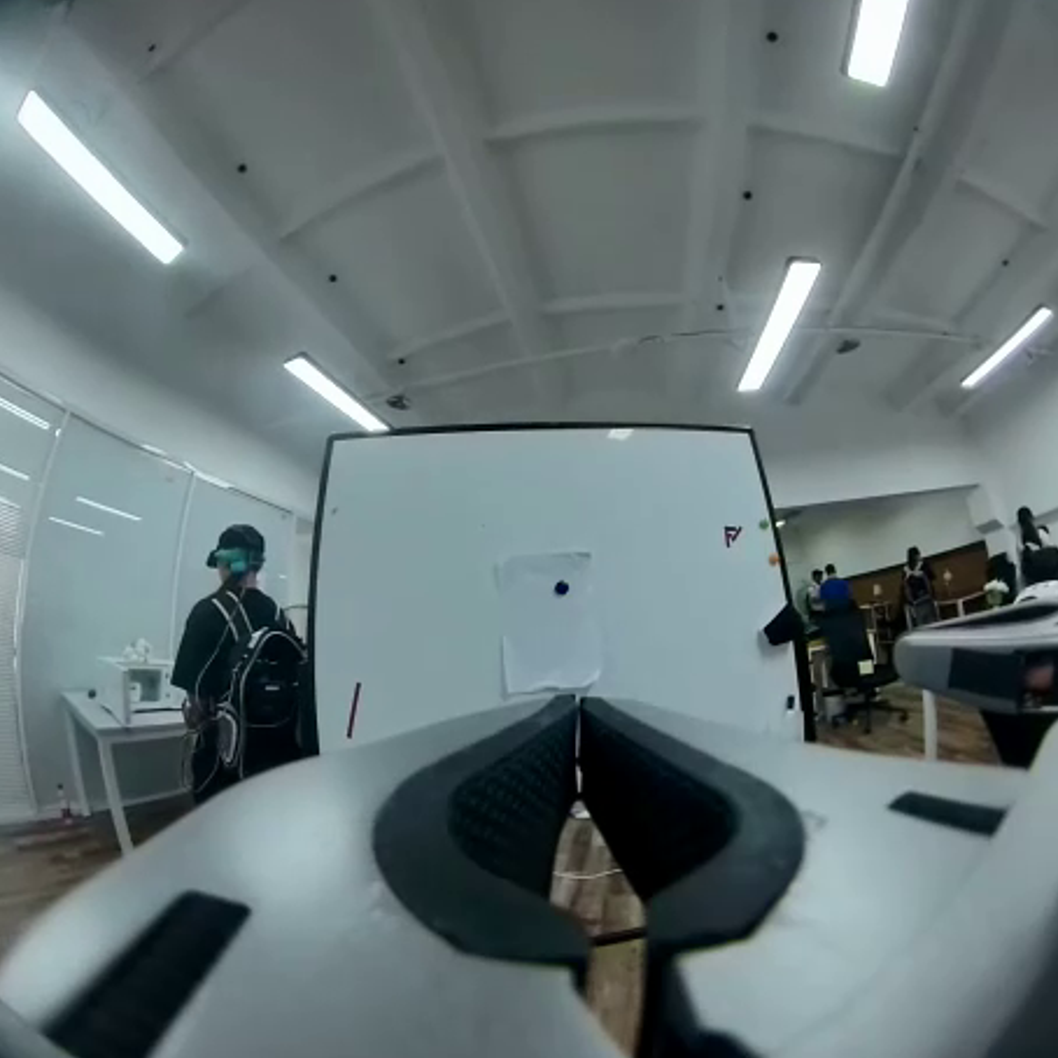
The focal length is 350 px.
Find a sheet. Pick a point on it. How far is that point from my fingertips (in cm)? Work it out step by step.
Where the fingertips would meet: pixel (602, 685), depth: about 11.0 cm
Sheet: pixel (551, 621), depth: about 78.9 cm
Forward = object depth - fingertip depth = 78.9 - 11.0 = 67.9 cm
Right of the fingertips: about -7.1 cm
Down from the fingertips: about 17.1 cm
Straight-line distance = sqrt(forward^2 + right^2 + down^2) = sqrt(67.9^2 + (-7.1)^2 + 17.1^2) = 70.4 cm
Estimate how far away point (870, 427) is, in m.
4.036
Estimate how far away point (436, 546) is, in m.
0.808
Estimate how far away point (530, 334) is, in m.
3.180
